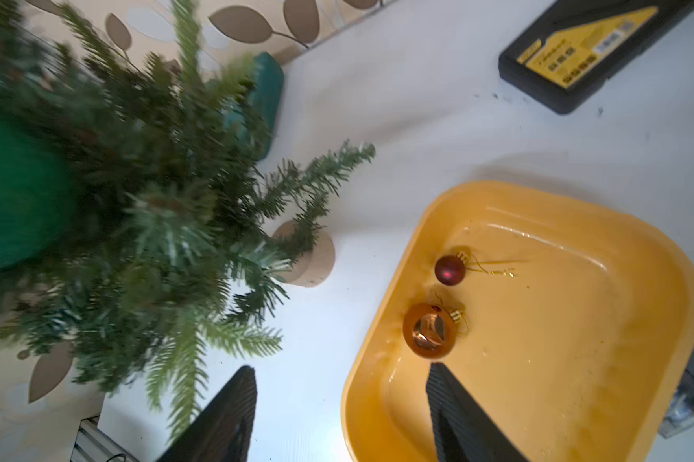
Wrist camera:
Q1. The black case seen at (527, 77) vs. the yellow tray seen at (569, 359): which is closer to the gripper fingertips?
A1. The yellow tray

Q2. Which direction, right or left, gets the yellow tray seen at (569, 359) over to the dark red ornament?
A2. Left

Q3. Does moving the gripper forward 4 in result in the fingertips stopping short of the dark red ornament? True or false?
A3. True

